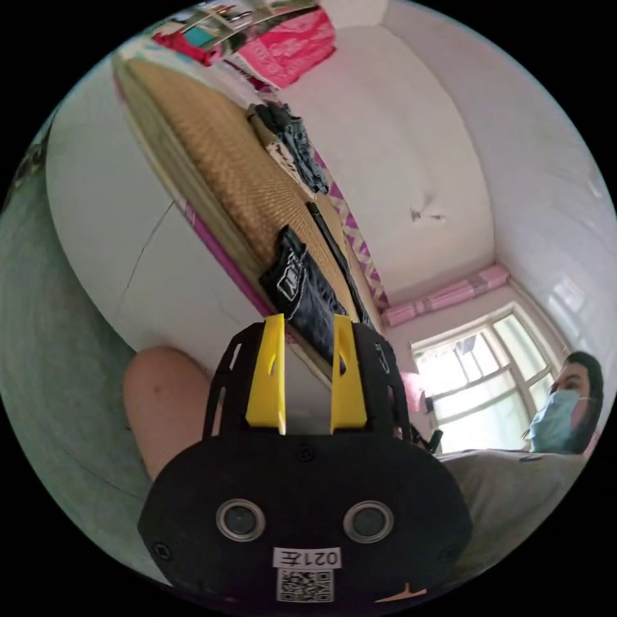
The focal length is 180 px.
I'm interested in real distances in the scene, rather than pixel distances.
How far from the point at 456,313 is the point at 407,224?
1.882 metres

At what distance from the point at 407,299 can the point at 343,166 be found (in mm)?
2837

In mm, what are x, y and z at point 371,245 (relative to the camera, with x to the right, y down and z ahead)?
(1069, -1221, 2987)

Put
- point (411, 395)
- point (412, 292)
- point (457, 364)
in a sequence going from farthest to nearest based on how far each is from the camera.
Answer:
point (412, 292) → point (457, 364) → point (411, 395)

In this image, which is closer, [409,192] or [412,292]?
[409,192]

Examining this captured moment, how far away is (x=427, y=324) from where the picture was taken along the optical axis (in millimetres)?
2990

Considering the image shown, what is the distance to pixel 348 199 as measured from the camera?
2.519 meters

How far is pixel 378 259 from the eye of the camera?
3136mm

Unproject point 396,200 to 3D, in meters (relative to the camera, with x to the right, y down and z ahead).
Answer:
(1.372, -1.830, 2.388)

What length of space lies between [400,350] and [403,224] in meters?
2.203

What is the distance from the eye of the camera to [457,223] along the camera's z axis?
235.0cm

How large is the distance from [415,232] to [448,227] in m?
0.687

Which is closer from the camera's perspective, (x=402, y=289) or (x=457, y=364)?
(x=457, y=364)

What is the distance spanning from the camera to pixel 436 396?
226.0 cm

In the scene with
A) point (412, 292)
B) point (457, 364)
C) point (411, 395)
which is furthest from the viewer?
point (412, 292)

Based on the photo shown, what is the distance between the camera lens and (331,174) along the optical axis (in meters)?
2.294

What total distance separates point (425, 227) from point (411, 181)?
82.9 cm

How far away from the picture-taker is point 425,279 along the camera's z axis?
3.205 meters

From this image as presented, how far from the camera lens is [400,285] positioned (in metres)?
3.397

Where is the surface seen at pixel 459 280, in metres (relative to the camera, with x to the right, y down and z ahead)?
(3.168, -0.717, 3.030)

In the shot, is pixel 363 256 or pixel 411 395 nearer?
pixel 411 395

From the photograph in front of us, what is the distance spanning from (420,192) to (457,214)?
0.862 metres

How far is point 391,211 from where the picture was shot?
2.522 metres
